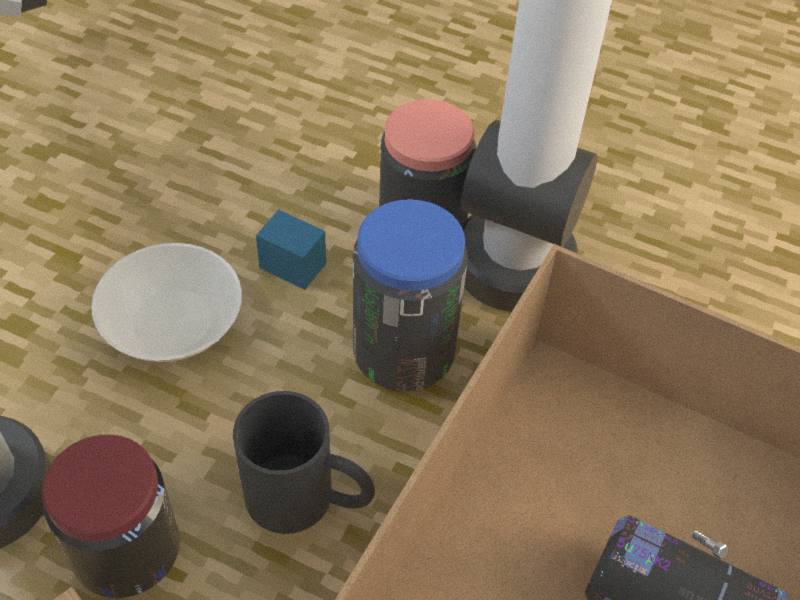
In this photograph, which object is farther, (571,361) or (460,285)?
(571,361)

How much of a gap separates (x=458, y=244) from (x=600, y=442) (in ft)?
0.670

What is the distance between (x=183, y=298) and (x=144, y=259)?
47 millimetres

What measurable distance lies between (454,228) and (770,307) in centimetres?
33.0

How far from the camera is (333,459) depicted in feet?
2.367

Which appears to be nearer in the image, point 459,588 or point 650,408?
point 459,588

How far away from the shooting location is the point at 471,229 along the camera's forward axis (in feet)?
3.007

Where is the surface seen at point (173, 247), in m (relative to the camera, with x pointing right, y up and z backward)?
(-0.195, 0.045, -0.896)

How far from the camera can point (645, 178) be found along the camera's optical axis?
1.011m

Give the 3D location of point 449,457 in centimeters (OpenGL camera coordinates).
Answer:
(3.5, -11.3, -74.6)

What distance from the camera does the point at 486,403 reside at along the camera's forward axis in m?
0.794

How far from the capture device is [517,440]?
0.825 meters

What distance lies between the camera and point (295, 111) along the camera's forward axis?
1.052 metres

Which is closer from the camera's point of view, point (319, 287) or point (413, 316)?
point (413, 316)

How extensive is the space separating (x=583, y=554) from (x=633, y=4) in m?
0.676

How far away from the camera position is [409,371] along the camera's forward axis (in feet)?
2.701

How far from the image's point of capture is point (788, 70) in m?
1.118
